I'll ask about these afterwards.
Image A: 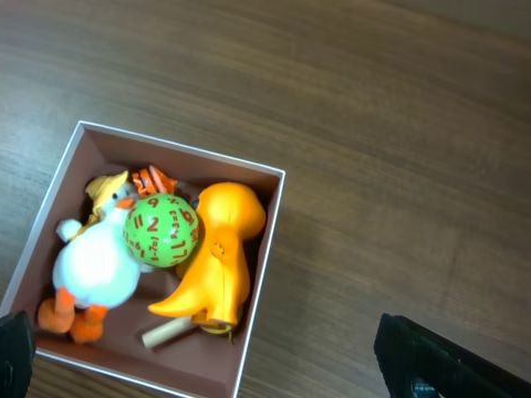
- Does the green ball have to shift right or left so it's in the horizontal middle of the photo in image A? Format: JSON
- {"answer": "right"}
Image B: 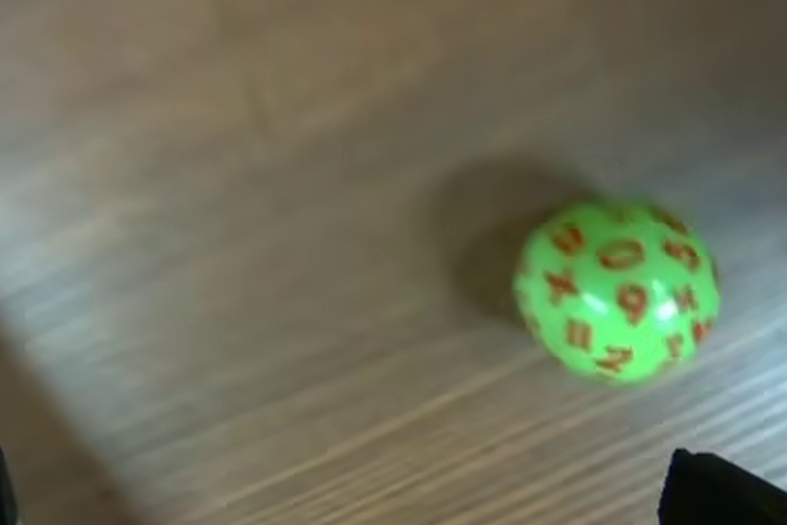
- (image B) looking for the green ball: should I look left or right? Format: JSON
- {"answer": "right"}
